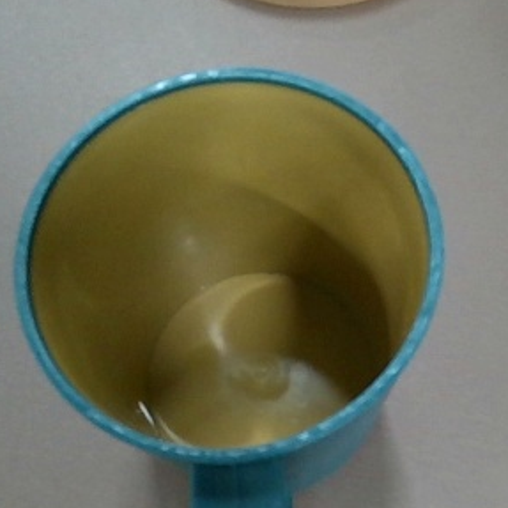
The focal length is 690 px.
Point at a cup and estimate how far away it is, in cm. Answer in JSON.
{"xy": [227, 278], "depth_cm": 22.1}
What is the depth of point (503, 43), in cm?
27.8
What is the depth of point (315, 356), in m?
0.221
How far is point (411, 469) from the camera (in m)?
0.221
